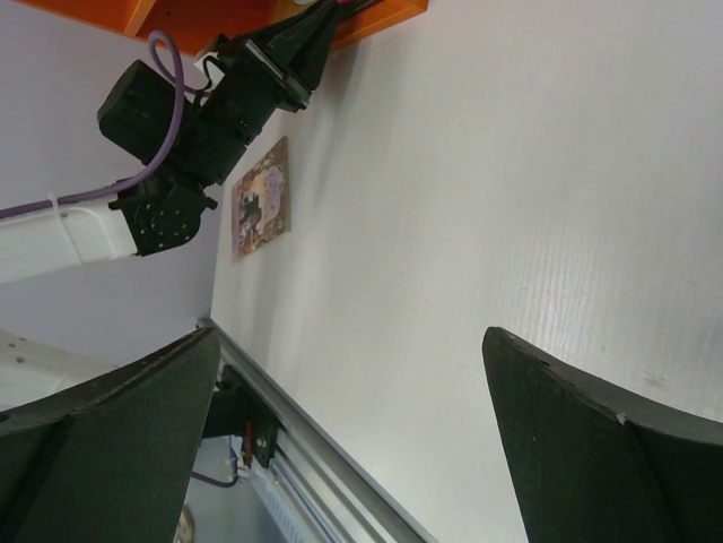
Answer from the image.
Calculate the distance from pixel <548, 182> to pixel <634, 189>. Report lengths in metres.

It's about 0.050 m.

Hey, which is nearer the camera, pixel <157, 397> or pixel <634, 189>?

Closer: pixel <157, 397>

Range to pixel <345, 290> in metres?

Roughly 0.446 m from the viewpoint.

